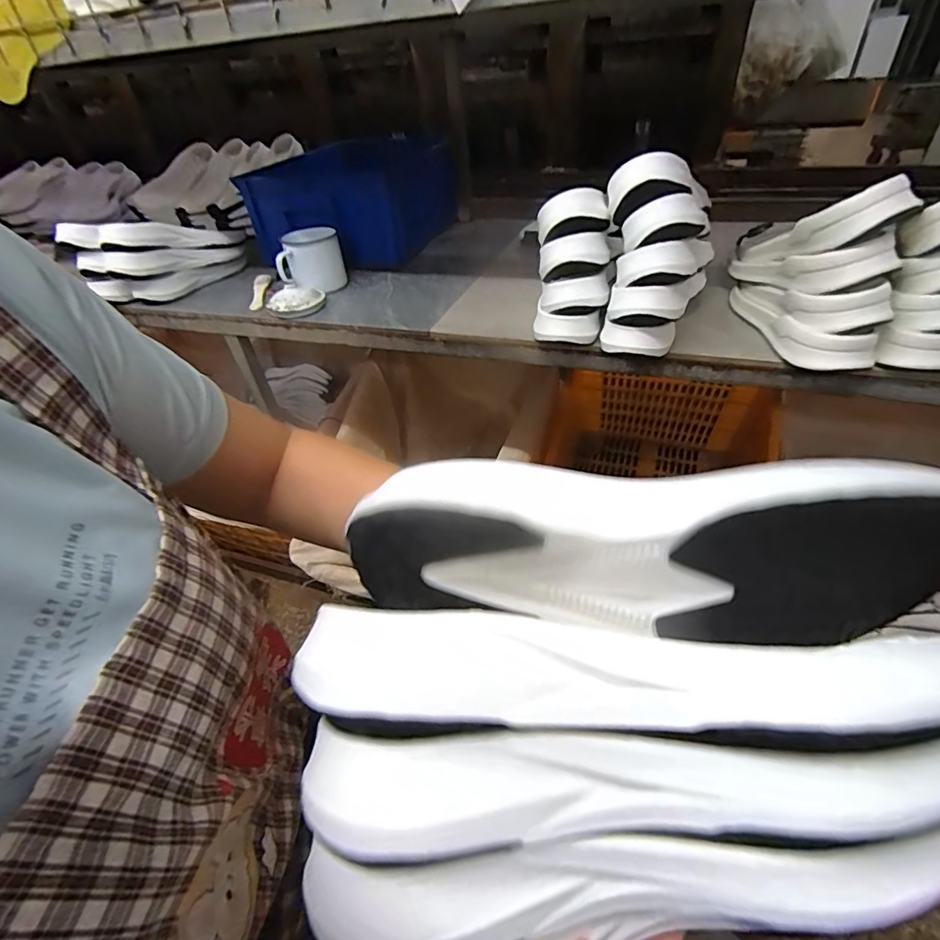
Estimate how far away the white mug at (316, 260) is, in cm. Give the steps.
Endpoints: (275, 261), (344, 261)
True span: about 12.9 cm
Span in the image = 344 - 275 = 69 px
Focal length: about 490 px
Distance from the camera = focal length * true span / span in the image = 490 * 12.9 / 69 = 91.6 cm
